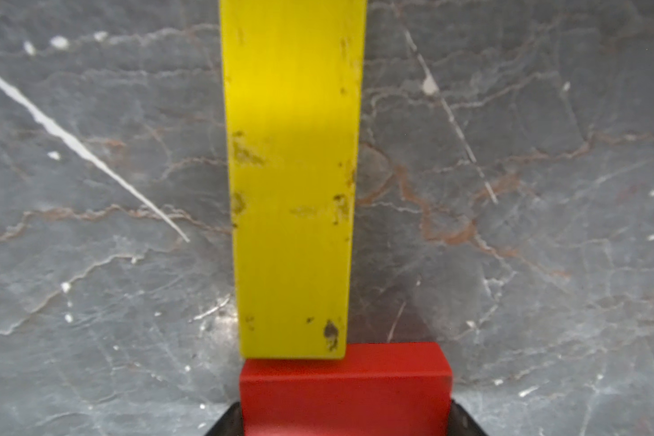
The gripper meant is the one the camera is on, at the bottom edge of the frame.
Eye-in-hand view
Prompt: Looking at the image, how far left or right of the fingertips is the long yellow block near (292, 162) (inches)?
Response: left 0.5 inches

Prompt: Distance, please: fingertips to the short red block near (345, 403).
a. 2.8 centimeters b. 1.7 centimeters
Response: b

